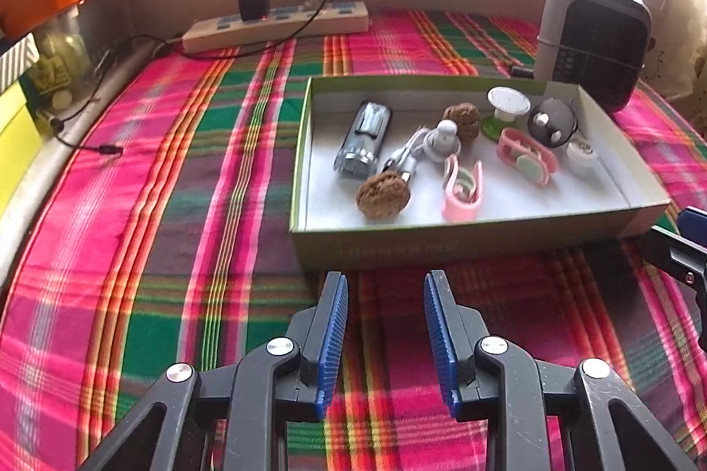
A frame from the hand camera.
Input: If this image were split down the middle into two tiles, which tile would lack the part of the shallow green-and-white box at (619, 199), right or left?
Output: left
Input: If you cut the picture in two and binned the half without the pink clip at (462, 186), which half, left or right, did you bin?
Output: left
